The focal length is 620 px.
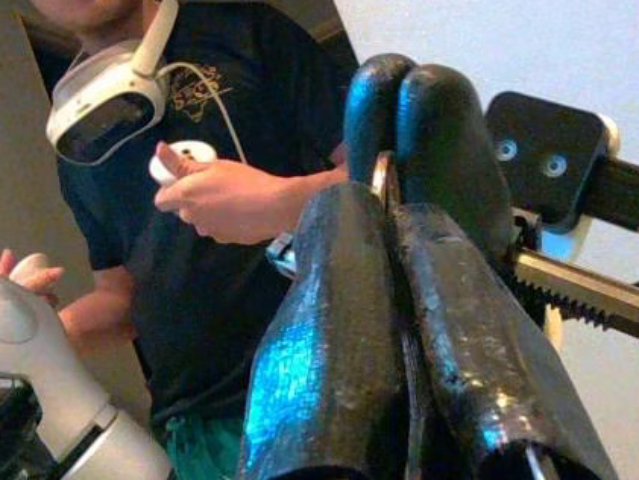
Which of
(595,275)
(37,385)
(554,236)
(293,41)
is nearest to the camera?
(595,275)

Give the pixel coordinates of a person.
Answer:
(178,217)

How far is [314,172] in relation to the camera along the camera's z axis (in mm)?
819

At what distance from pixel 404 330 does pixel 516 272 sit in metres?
0.086

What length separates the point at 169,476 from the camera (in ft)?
1.060

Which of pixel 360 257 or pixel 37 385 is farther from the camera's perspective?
pixel 37 385

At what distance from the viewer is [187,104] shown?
80.2 centimetres

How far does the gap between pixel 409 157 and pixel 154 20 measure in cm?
79.2

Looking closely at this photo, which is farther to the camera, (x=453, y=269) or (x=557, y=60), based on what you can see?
(x=557, y=60)

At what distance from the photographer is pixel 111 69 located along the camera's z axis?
0.803 metres

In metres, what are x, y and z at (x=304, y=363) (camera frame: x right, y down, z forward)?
(-0.001, 0.012, 0.062)

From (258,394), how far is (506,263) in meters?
0.087

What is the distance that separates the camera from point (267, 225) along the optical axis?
608 mm

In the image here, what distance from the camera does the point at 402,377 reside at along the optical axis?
6.3cm

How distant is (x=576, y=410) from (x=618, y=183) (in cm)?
14.8

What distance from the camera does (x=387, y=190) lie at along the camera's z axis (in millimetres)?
114

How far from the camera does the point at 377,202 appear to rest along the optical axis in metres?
0.096

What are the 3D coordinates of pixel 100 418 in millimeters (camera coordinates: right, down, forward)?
(-105, 85, 306)
